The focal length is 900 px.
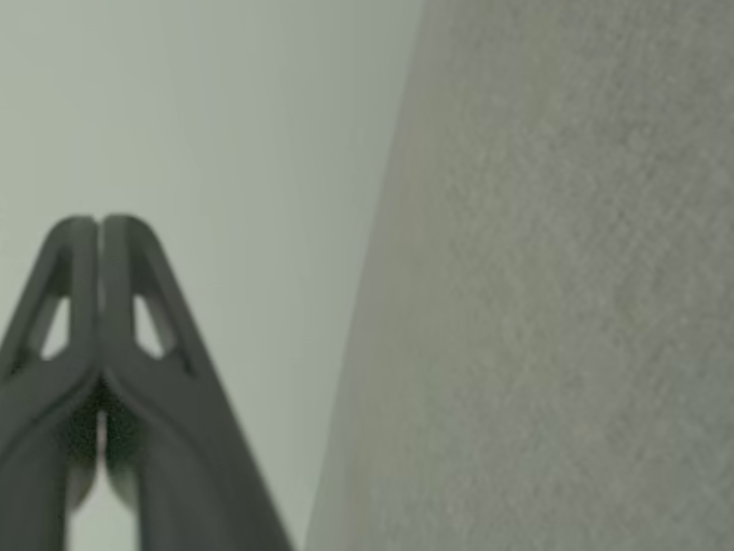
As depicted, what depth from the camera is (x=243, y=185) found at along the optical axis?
71.6 cm

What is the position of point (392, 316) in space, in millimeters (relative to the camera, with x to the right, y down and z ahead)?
(10, 19, 442)

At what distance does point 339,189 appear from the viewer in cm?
74.0

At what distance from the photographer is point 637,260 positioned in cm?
25.5

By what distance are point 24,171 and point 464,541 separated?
459 mm

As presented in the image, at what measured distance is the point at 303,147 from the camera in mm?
705

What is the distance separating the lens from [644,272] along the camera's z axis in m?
0.252

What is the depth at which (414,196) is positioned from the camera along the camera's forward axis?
1.370 feet

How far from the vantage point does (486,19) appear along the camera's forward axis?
0.338 meters

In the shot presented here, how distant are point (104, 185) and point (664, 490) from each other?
531 millimetres

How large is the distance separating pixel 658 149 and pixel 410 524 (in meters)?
0.231

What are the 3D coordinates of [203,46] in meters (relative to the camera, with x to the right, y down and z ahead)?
(-0.113, -0.166, 0.628)

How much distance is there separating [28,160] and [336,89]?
244 mm

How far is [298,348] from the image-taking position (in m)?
0.852

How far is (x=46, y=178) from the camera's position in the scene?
67.0cm

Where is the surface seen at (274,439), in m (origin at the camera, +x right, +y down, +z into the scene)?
(-0.092, 0.162, 0.907)
